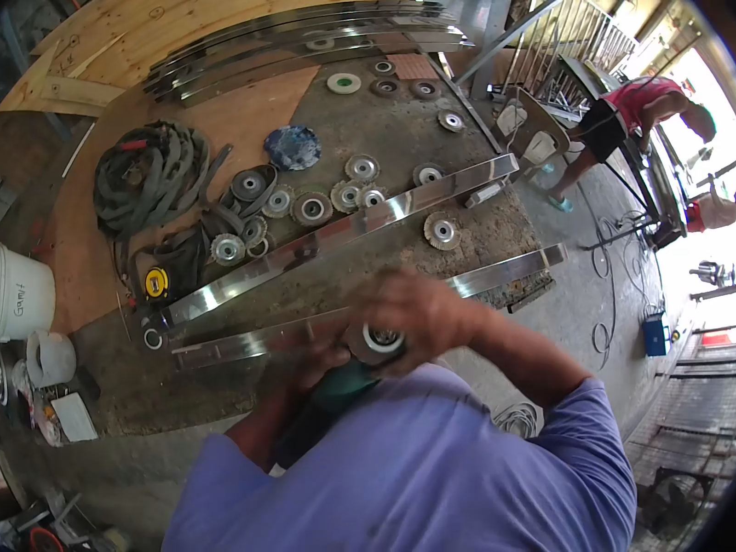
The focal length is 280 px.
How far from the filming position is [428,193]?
2.40 meters

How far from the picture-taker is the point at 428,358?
1.001ft

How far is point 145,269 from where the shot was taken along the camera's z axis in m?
0.54

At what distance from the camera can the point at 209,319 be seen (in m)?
0.55

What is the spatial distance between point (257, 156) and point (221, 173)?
3.90 inches

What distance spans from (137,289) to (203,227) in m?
0.26

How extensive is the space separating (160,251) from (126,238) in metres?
0.15

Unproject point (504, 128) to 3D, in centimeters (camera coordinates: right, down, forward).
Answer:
(74.9, -79.3, 125.6)

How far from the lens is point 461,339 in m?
0.31

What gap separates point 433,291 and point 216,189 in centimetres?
56.6

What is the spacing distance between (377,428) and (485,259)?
20.45 inches

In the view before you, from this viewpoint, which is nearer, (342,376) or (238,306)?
(342,376)

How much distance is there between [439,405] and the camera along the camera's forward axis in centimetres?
30.0

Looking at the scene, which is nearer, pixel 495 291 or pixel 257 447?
pixel 257 447

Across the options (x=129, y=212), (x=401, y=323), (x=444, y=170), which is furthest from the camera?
(x=444, y=170)

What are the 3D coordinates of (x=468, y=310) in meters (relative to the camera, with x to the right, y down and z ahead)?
(0.116, 0.039, 0.309)

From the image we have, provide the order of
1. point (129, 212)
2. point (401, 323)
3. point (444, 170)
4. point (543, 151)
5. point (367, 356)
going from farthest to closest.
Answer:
point (543, 151) → point (444, 170) → point (129, 212) → point (367, 356) → point (401, 323)

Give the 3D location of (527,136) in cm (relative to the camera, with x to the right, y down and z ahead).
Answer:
(74.2, -63.6, 103.3)

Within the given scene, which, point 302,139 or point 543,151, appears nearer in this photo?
point 302,139

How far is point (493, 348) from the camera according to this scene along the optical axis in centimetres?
31.0

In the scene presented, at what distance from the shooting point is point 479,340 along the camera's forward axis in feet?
1.02

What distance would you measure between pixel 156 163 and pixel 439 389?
72.0cm

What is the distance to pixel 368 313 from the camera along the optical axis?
11.77 inches
